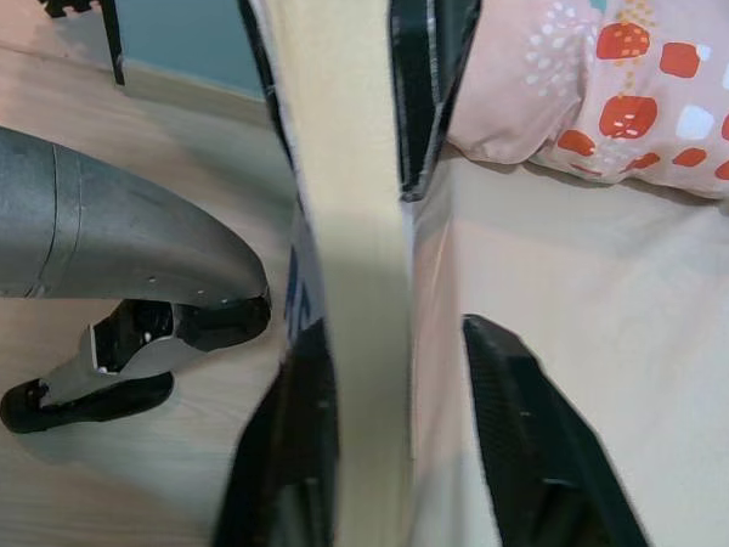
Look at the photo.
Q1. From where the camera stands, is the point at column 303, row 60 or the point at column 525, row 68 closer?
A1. point at column 303, row 60

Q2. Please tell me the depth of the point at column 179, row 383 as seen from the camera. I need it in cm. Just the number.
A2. 68.4

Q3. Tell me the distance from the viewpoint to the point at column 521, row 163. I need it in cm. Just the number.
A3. 40.7

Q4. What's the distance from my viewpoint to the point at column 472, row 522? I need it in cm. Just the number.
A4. 25.1

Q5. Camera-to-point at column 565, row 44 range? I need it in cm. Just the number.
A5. 33.6

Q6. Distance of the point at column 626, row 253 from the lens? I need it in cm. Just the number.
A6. 37.9

